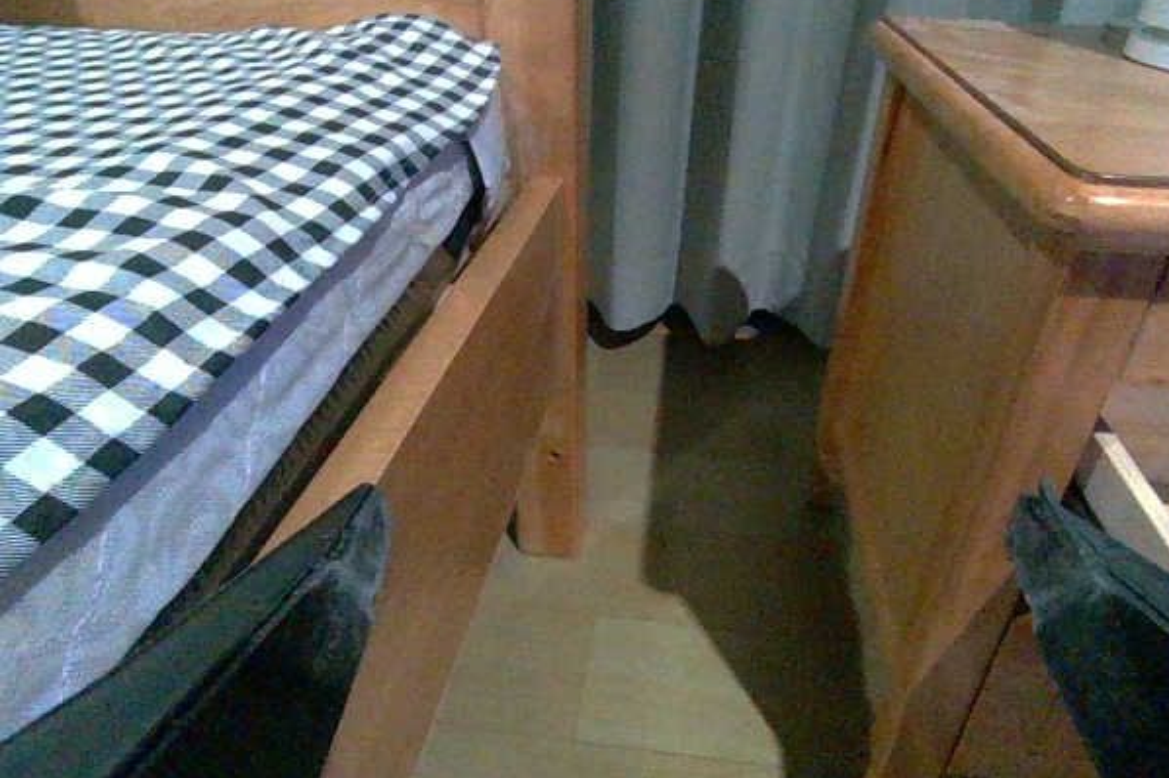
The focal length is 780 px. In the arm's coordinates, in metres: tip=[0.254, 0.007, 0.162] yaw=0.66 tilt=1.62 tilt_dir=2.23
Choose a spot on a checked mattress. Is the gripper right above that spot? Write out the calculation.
Checked mattress: pixel (198, 227)
Where the gripper would land: below the image
Gap right in the image ≈ -0.141 m
Gap up in the image ≈ 0.150 m
Image right, in the arm's axes = (cos(yaw), sin(yaw)) = (cos(0.66), sin(0.66)) = (0.790, 0.613)
Image up, in the arm's axes = (-sin(yaw), cos(yaw)) = (-0.613, 0.790)
Move = gap right × image right + gap up × image up = -0.141 × (0.790, 0.613) + 0.150 × (-0.613, 0.790) = (-0.203, 0.032) m
Goal = tip + move = (0.254, 0.007) + (-0.203, 0.032) = (0.051, 0.039) m
Length of the move = √((-0.203)² + 0.032²) = 0.206 m
Lined up (within 0.02 m)? 0.206 ≥ 0.02, so no
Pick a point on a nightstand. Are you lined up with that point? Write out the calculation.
Nightstand: pixel (1017, 366)
Where the gripper would land: below the image
Gap right in the image ≈ 0.175 m
Gap up in the image ≈ 0.234 m
Image right, in the arm's axes = (cos(yaw), sin(yaw)) = (cos(0.66), sin(0.66)) = (0.790, 0.613)
Image up, in the arm's axes = (-sin(yaw), cos(yaw)) = (-0.613, 0.790)
Move = gap right × image right + gap up × image up = 0.175 × (0.790, 0.613) + 0.234 × (-0.613, 0.790) = (-0.005, 0.292) m
Goal = tip + move = (0.254, 0.007) + (-0.005, 0.292) = (0.249, 0.299) m
Length of the move = √((-0.005)² + 0.292²) = 0.292 m
Lined up (within 0.02 m)? 0.292 ≥ 0.02, so no
